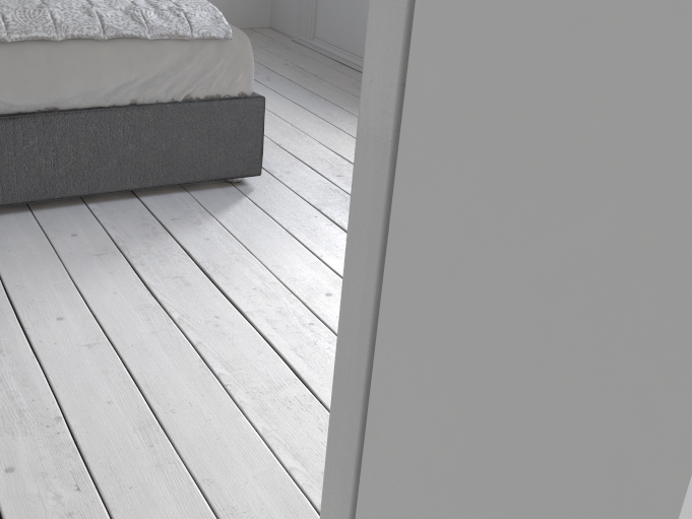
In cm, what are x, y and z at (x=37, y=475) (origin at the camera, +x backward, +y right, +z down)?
(-165, -58, 40)

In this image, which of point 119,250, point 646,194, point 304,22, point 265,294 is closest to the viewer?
point 646,194

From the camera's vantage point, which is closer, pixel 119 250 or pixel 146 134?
pixel 119 250

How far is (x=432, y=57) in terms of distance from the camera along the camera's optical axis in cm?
48

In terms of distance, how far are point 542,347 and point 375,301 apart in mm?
167

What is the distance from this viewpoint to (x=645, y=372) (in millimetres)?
383

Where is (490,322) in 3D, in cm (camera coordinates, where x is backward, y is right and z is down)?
(-47, 7, 3)

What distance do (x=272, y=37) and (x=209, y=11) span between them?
259cm

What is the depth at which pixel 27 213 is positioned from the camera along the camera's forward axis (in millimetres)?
2726

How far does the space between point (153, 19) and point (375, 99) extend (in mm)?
2374

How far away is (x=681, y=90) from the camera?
0.35m

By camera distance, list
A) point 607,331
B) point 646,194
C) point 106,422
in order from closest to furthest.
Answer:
point 646,194, point 607,331, point 106,422

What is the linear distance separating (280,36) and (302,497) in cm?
420

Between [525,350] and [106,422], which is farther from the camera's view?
[106,422]

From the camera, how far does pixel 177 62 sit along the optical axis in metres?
2.78

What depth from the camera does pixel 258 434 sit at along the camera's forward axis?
184 cm

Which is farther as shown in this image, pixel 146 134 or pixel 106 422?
pixel 146 134

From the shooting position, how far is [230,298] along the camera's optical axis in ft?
7.70

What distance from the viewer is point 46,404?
6.08 ft

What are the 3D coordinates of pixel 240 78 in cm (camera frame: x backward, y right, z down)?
(-292, -35, -59)

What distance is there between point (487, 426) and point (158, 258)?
213cm

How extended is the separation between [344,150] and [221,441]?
1.92 metres

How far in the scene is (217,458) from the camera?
176cm
